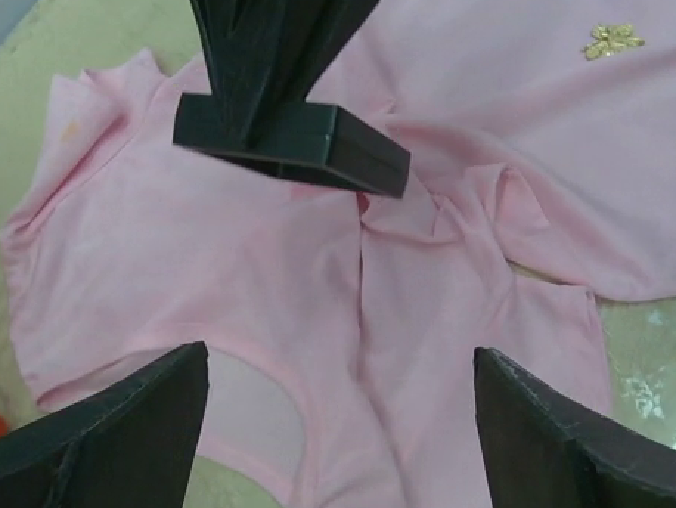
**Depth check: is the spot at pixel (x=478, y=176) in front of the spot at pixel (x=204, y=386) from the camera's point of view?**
Nope

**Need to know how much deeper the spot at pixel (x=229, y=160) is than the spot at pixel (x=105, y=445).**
~0.141 meters

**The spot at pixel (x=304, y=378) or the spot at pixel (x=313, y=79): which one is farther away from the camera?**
The spot at pixel (x=304, y=378)

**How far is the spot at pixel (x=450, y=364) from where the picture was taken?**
~0.322 meters

